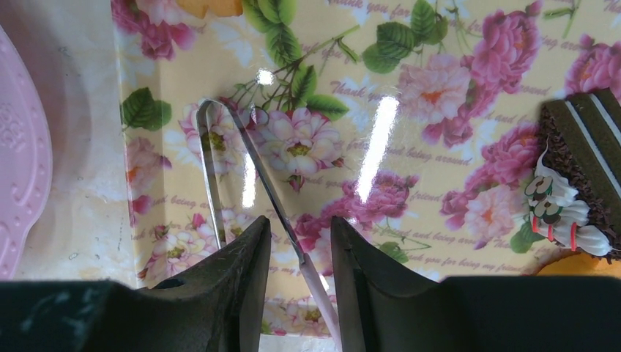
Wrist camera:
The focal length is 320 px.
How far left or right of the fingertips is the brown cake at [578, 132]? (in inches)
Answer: right: 4.8in
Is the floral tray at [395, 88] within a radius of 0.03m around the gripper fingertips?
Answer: nope
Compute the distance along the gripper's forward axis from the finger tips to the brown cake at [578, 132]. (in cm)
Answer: 2.3cm
